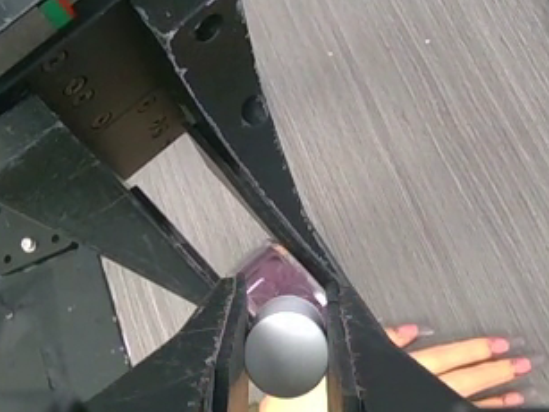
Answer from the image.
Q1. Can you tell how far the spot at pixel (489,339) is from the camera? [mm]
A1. 433

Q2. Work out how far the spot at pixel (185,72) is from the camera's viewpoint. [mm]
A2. 158

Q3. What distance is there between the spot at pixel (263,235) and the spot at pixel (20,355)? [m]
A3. 0.198

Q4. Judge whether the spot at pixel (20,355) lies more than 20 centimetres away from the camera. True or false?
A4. true

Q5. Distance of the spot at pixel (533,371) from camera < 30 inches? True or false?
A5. true

